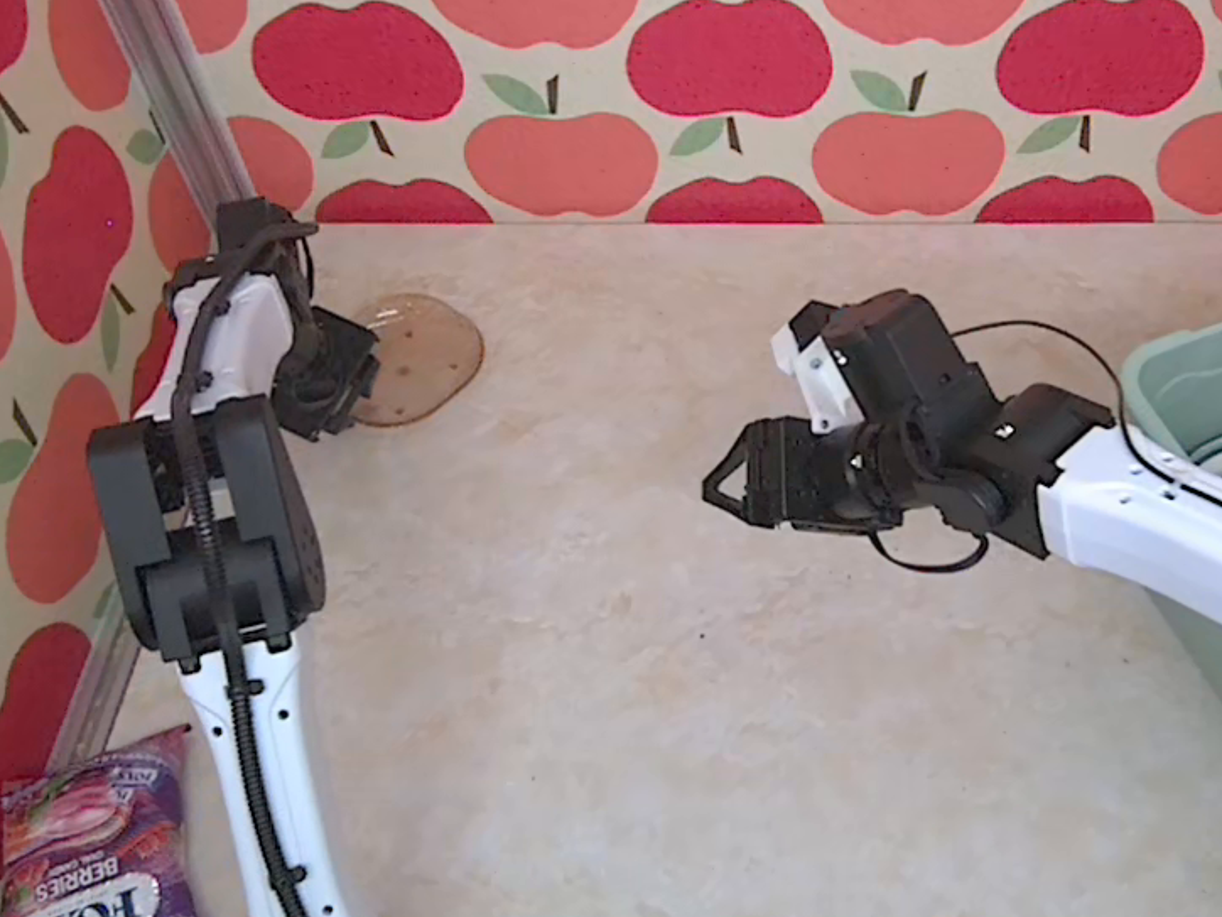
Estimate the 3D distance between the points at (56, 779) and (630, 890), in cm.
40.9
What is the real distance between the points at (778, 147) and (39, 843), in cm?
81.1
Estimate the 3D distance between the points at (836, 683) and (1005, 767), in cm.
13.7
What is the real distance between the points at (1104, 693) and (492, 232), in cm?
72.6
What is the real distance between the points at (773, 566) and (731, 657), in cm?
8.3
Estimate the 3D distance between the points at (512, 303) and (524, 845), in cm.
51.0
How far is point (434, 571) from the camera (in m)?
0.997
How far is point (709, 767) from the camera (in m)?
0.901
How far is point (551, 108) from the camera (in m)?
1.164
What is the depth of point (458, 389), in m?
1.097
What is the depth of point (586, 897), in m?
0.840
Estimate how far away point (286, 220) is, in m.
0.954
